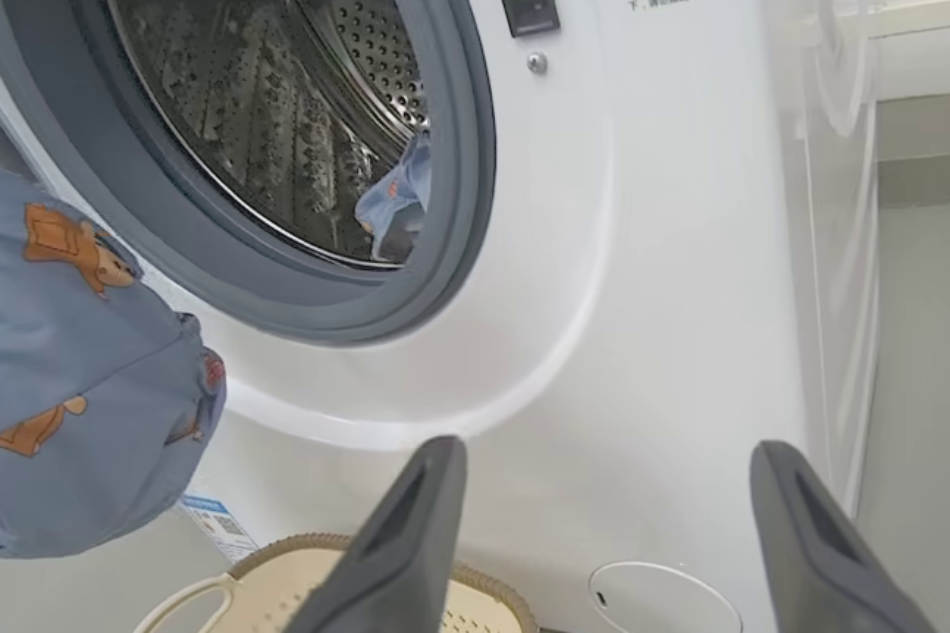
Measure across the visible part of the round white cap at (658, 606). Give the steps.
Real size ≈ 11.3 cm
Edges: (588, 586), (744, 632)
Size in pixels = √((744 - 588)² + (632 - 586)²) = 163 px
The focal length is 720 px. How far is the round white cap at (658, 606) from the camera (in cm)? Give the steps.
Distance = focal length · real size / size in pixels = 720 · 11.3 / 163 = 49.9 cm
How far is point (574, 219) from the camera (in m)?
0.351
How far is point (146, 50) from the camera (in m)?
0.526
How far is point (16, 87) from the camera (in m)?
0.446
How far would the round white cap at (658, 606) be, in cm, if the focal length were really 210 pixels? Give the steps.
Distance = focal length · real size / size in pixels = 210 · 11.3 / 163 = 14.6 cm
